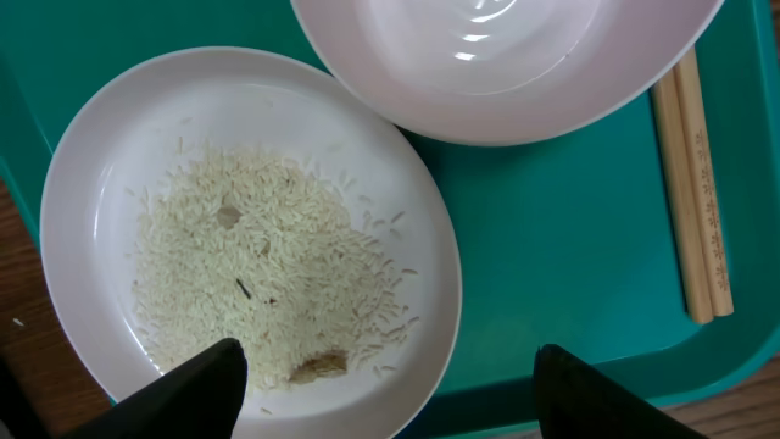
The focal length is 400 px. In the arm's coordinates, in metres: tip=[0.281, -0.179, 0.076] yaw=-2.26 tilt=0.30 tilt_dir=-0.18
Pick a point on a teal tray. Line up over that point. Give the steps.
Teal tray: pixel (556, 201)
Spot straight below the gripper: (415, 267)
Gap right in the picture ≈ 0.056 m
Gap up in the picture ≈ 0.029 m
Picture right, in the arm's axes = (cos(yaw), sin(yaw)) = (cos(-2.26), sin(-2.26)) = (-0.636, -0.772)
Picture up, in the arm's axes = (-sin(yaw), cos(yaw)) = (0.772, -0.636)
Move = gap right * picture right + gap up * picture up = 0.056 * (-0.636, -0.772) + 0.029 * (0.772, -0.636) = (-0.013, -0.062) m
New position = tip + move = (0.281, -0.179) + (-0.013, -0.062) = (0.268, -0.241) m
Length of the move = sqrt((-0.013)^2 + (-0.062)^2) = 0.063 m
Lined up before moving (within 0.02 m)? 0.063 >= 0.02, so no
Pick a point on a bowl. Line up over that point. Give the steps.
Bowl: pixel (483, 72)
Spot straight below the gripper: (415, 267)
Gap right in the picture ≈ 0.024 m
Gap up in the picture ≈ 0.078 m
Picture right, in the arm's axes = (cos(yaw), sin(yaw)) = (cos(-2.26), sin(-2.26)) = (-0.636, -0.772)
Picture up, in the arm's axes = (-sin(yaw), cos(yaw)) = (0.772, -0.636)
Move = gap right * picture right + gap up * picture up = 0.024 * (-0.636, -0.772) + 0.078 * (0.772, -0.636) = (0.045, -0.068) m
New position = tip + move = (0.281, -0.179) + (0.045, -0.068) = (0.326, -0.247) m
Length of the move = sqrt(0.045^2 + (-0.068)^2) = 0.082 m
Lined up before moving (within 0.02 m)? 0.082 >= 0.02, so no
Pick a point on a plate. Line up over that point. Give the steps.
Plate: pixel (226, 96)
Spot straight below the gripper: (415, 267)
Gap right in the picture ≈ -0.078 m
Gap up in the picture ≈ 0.069 m
Picture right, in the arm's axes = (cos(yaw), sin(yaw)) = (cos(-2.26), sin(-2.26)) = (-0.636, -0.772)
Picture up, in the arm's axes = (-sin(yaw), cos(yaw)) = (0.772, -0.636)
Move = gap right * picture right + gap up * picture up = -0.078 * (-0.636, -0.772) + 0.069 * (0.772, -0.636) = (0.103, 0.016) m
New position = tip + move = (0.281, -0.179) + (0.103, 0.016) = (0.384, -0.163) m
Length of the move = sqrt(0.103^2 + 0.016^2) = 0.104 m
Lined up before moving (within 0.02 m)? 0.104 >= 0.02, so no
